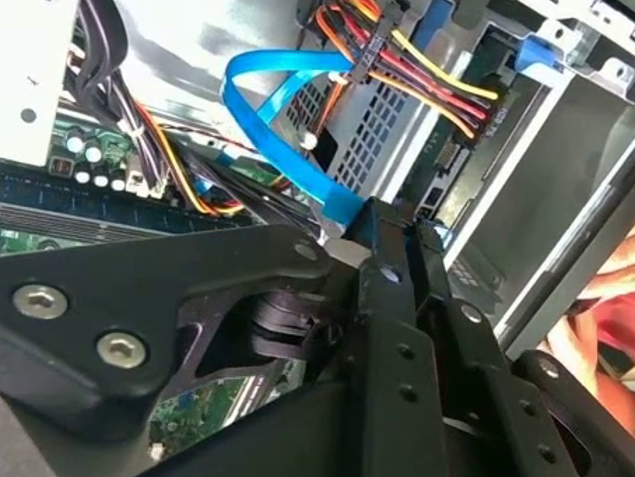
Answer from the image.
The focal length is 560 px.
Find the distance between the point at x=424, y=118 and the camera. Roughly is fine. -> About 0.20 meters
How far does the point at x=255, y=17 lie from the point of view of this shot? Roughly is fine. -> About 0.31 meters
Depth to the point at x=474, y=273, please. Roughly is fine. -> About 0.29 meters
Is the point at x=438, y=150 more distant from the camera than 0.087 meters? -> Yep
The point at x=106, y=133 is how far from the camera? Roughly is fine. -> About 0.30 meters
